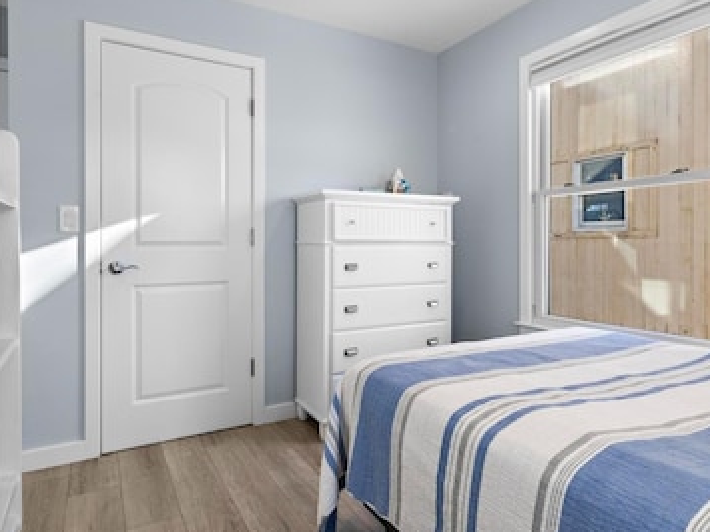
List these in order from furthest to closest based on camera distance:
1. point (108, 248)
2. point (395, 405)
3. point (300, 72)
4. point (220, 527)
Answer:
1. point (300, 72)
2. point (108, 248)
3. point (220, 527)
4. point (395, 405)

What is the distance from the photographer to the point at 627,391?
1234 mm

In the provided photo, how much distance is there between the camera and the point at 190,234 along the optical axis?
2428mm

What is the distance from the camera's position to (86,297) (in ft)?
7.15

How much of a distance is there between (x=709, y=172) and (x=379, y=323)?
5.08 feet

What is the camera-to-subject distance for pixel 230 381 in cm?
255

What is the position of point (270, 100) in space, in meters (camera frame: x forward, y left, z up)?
(2.61, 0.47, 0.92)

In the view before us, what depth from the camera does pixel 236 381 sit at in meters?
2.56

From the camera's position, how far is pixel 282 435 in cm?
248

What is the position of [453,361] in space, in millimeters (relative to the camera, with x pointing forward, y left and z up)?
(1478, -296, -289)

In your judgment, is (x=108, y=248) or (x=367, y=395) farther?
(x=108, y=248)

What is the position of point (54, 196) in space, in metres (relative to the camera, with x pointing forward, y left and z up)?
(2.11, 1.36, 0.32)

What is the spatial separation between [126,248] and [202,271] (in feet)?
1.25

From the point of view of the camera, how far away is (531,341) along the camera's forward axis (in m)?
1.79

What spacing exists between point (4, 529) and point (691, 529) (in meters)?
1.38

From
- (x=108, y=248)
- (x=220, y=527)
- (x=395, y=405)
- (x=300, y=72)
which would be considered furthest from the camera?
(x=300, y=72)

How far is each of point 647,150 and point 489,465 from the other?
1.88 metres

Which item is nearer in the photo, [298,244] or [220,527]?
[220,527]

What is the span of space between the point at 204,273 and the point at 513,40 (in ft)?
6.92

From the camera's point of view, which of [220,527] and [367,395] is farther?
[220,527]

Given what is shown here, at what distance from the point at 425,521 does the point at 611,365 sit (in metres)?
0.75

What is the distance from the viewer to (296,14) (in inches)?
105

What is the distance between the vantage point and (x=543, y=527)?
0.87 meters
